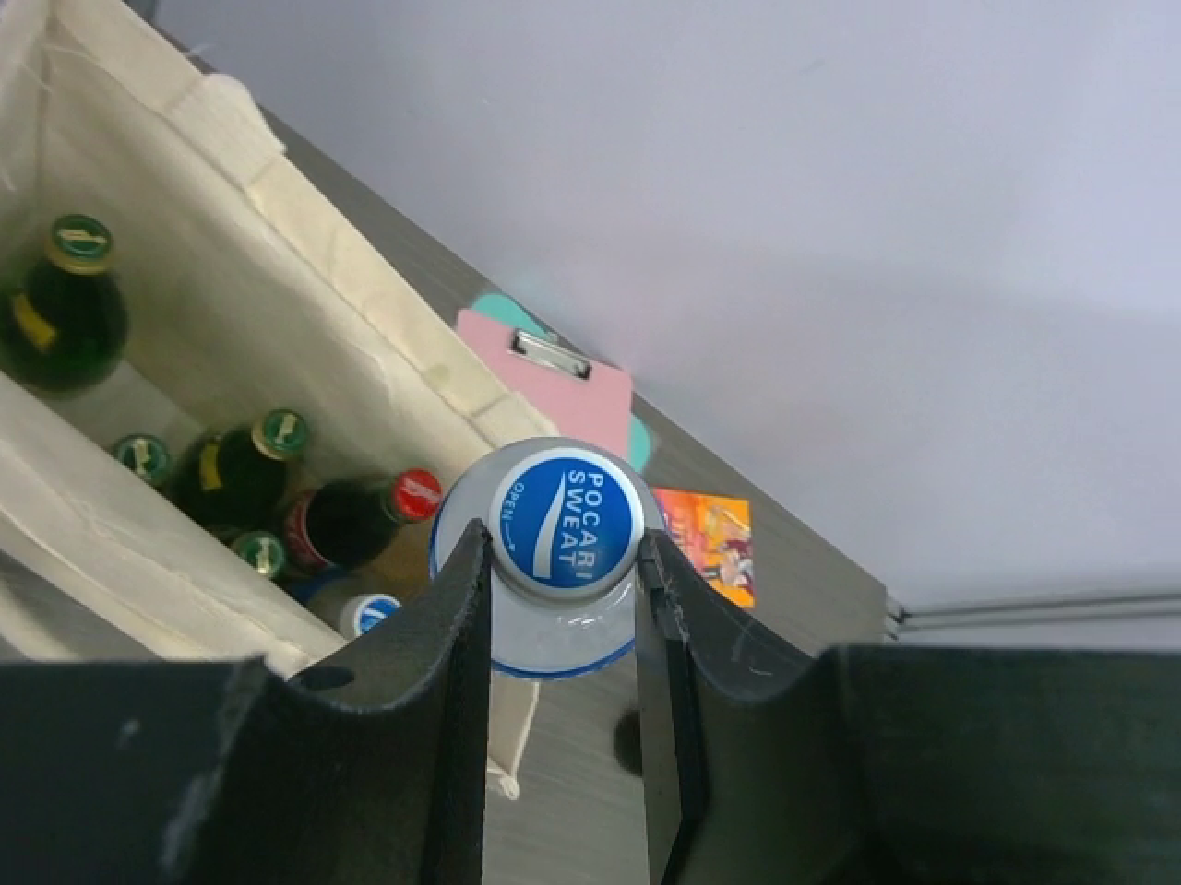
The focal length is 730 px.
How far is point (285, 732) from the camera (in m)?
0.039
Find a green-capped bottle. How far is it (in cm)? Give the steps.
Pixel: (231, 478)
Edge pixels: (205, 437), (284, 495)
Span in pixels = sqrt((284 - 205)^2 + (495 - 437)^2) = 98 px
Real span ≈ 5.8 cm
Depth = focal length * real span / span in pixels = 730 * 5.8 / 98 = 43.2 cm
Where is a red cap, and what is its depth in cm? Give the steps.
Pixel: (416, 487)
Edge pixels: (416, 469), (416, 520)
Span in pixels = 520 - 469 = 51 px
Real span ≈ 2.7 cm
Depth = focal length * real span / span in pixels = 730 * 2.7 / 51 = 38.6 cm
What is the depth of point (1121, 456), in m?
0.707
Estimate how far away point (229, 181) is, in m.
0.315
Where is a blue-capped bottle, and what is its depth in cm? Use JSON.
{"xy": [563, 507], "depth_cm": 13.3}
